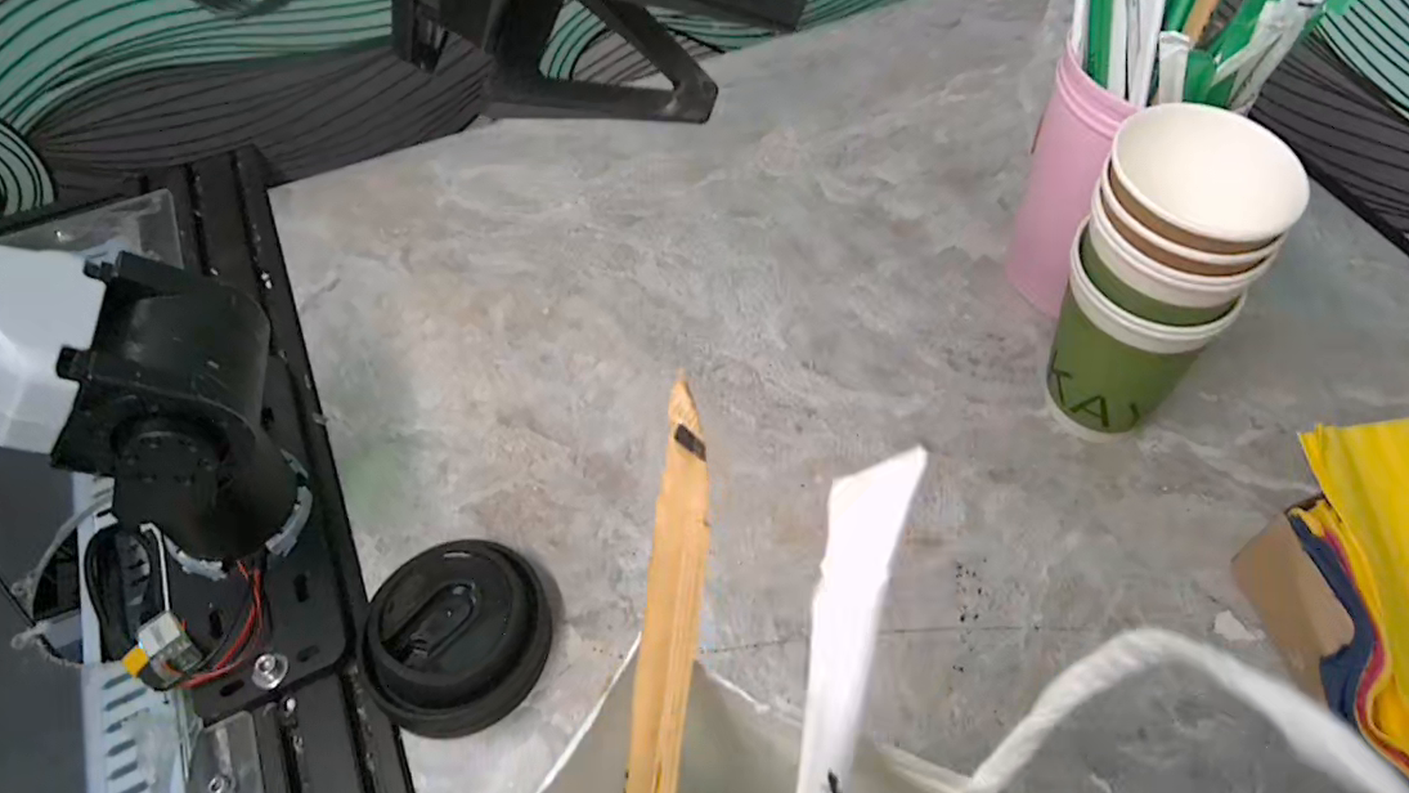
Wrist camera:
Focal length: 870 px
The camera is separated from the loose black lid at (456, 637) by 41.4cm.
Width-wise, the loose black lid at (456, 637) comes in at 8.8cm.
